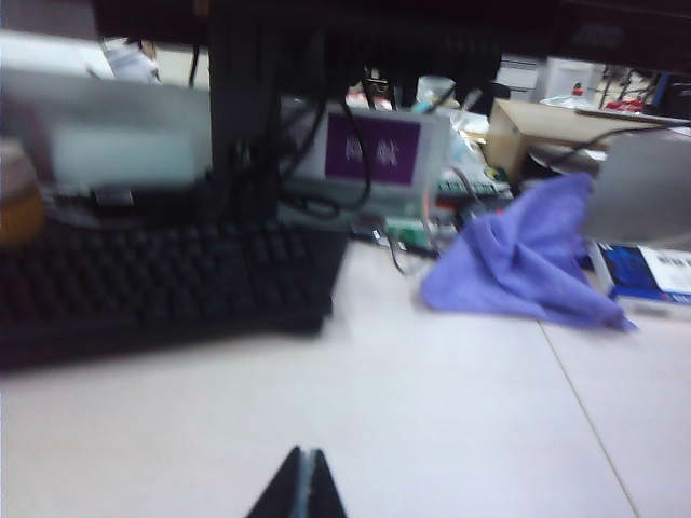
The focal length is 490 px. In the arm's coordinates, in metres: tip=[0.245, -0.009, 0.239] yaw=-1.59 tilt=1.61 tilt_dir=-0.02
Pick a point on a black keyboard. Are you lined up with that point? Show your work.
Black keyboard: pixel (84, 294)
Spot straight below the gripper: below the image
Error right in the image ≈ -0.212 m
Error up in the image ≈ 0.286 m
Image right, in the arm's axes = (cos(yaw), sin(yaw)) = (cos(-1.59), sin(-1.59)) = (-0.019, -1.000)
Image up, in the arm's axes = (-sin(yaw), cos(yaw)) = (1.000, -0.019)
Move = error right × image right + error up × image up = -0.212 × (-0.019, -1.000) + 0.286 × (1.000, -0.019) = (0.290, 0.207) m
New position = tip + move = (0.245, -0.009) + (0.290, 0.207) = (0.535, 0.198) m
Length of the move = √(0.290² + 0.207²) = 0.356 m
Lined up (within 0.02 m)? 0.356 ≥ 0.02, so no
